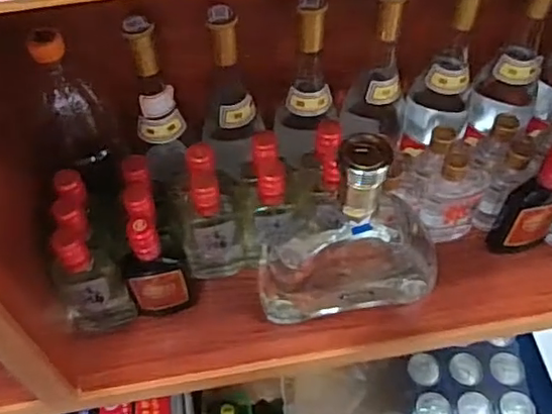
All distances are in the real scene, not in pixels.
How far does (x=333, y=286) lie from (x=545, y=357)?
2.011 feet

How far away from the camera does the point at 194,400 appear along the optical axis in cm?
142.4

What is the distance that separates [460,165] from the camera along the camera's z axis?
2.062 feet

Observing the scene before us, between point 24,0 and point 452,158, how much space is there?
1.582 feet

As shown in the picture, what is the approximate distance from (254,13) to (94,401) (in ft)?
1.397

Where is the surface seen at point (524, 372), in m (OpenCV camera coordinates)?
(0.425, 0.283, 1.053)

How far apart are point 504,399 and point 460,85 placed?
618mm

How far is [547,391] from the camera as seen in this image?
3.340ft

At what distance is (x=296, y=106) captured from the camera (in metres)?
0.623

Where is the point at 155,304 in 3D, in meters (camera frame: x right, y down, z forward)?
(-0.126, 0.102, 0.627)

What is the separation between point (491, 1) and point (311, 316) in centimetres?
37.5

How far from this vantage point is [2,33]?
1.596ft

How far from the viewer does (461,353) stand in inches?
41.97

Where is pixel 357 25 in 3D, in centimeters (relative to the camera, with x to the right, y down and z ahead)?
(8.5, -19.0, 63.6)

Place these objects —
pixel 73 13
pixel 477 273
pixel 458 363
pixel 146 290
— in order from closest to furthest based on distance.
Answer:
pixel 73 13 < pixel 146 290 < pixel 477 273 < pixel 458 363

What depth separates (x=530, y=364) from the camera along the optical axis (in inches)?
41.62

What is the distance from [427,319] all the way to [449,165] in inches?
6.93

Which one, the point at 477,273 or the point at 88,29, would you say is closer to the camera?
the point at 88,29

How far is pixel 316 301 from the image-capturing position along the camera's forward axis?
25.25 inches

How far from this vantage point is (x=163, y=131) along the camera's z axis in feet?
2.025

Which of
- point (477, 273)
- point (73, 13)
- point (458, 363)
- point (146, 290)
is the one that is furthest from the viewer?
point (458, 363)

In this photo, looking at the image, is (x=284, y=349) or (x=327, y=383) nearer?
(x=284, y=349)

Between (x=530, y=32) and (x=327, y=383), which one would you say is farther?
(x=327, y=383)
